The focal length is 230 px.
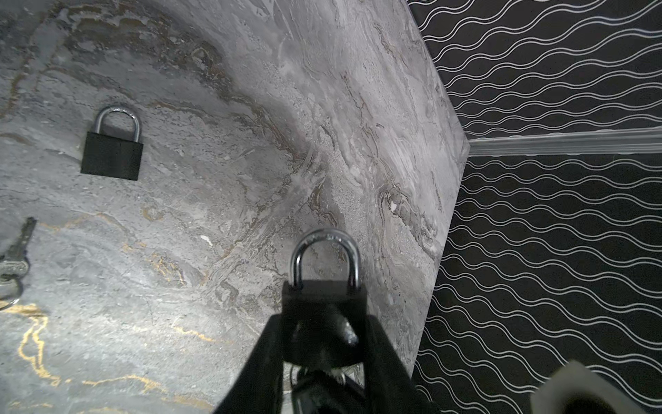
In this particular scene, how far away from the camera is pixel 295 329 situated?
8.5cm

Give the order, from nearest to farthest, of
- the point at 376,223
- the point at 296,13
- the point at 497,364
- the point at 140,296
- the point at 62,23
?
the point at 62,23 < the point at 140,296 < the point at 296,13 < the point at 376,223 < the point at 497,364

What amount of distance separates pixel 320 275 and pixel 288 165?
15.6cm

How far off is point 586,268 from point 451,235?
26.5 centimetres

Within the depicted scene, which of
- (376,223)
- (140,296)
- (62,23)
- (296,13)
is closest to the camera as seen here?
(62,23)

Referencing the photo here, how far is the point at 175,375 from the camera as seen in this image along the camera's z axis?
0.22 meters

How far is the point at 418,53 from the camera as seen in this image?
1.501 ft

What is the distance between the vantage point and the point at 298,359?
0.09 meters

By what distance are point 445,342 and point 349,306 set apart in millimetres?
659

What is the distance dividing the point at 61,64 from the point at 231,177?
133 millimetres

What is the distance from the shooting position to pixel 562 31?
0.40 m

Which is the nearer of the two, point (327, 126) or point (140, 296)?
point (140, 296)

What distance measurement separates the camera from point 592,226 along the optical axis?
49.5cm

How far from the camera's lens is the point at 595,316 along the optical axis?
0.44 m

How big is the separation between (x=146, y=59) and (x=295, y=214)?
19.7 centimetres

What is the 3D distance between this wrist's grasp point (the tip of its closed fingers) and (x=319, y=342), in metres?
0.02

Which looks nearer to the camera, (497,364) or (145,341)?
(145,341)

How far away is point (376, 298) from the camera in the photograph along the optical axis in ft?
1.43

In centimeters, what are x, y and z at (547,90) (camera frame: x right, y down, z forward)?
(48.0, -20.8, 50.0)

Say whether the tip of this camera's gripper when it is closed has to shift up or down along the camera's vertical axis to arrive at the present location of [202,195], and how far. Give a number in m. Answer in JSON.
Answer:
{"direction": "up", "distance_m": 0.050}

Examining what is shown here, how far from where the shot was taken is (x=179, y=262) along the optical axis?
8.45 inches

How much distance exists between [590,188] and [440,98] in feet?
1.27

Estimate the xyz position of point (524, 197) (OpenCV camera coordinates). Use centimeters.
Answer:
(51.7, 1.0, 60.0)

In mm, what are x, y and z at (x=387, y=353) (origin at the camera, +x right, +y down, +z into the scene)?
(19, 45, 69)

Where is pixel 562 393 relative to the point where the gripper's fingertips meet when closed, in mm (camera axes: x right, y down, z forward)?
(100, 27, 3)

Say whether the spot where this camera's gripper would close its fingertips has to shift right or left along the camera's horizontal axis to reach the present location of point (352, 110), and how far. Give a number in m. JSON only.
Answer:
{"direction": "right", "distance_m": 0.041}

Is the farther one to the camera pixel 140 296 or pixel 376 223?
pixel 376 223
